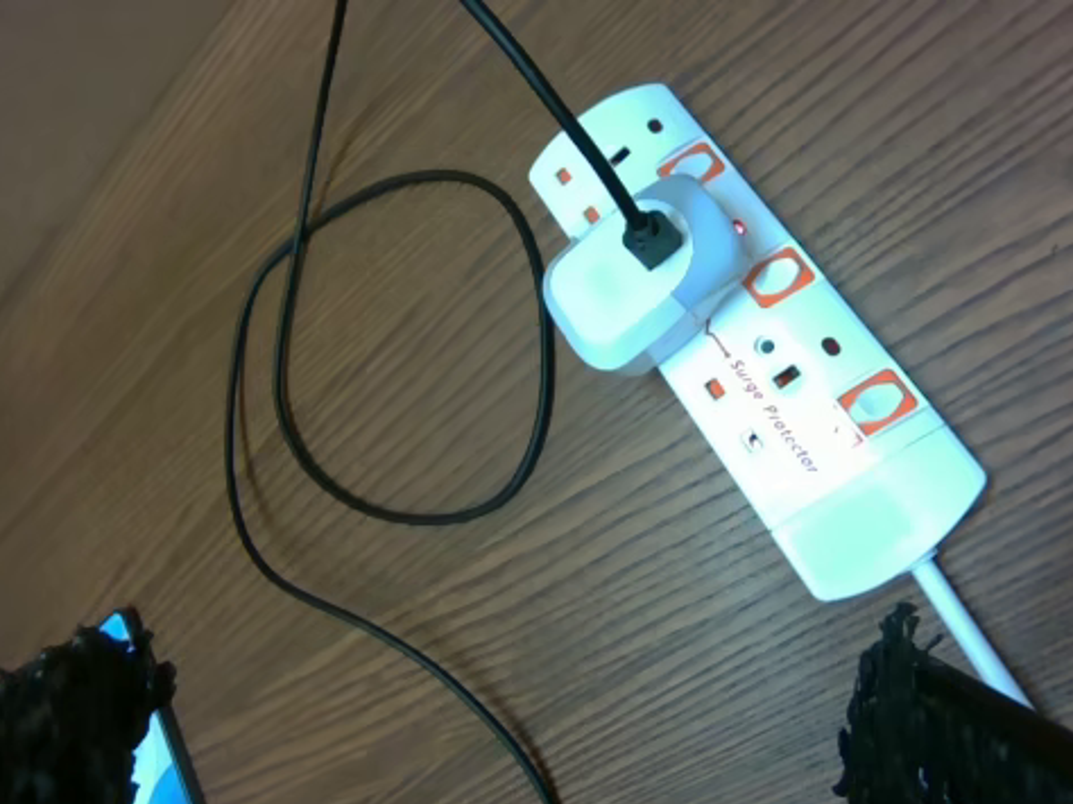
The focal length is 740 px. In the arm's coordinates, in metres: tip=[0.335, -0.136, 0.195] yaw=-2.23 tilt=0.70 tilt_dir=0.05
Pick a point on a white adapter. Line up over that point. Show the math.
White adapter: at (637, 286)
Where the gripper would land: (771, 542)
Error right in the image ≈ -0.032 m
Error up in the image ≈ 0.087 m
Image right, in the arm's axes = (cos(yaw), sin(yaw)) = (cos(-2.23), sin(-2.23)) = (-0.612, -0.790)
Image up, in the arm's axes = (-sin(yaw), cos(yaw)) = (0.790, -0.612)
Move = error right × image right + error up × image up = -0.032 × (-0.612, -0.790) + 0.087 × (0.790, -0.612) = (0.088, -0.028) m
Goal = tip + move = (0.335, -0.136) + (0.088, -0.028) = (0.423, -0.164) m
Distance to move = √(0.088² + (-0.028)²) = 0.092 m
Lined up already (within 0.02 m)? 0.092 ≥ 0.02, so no
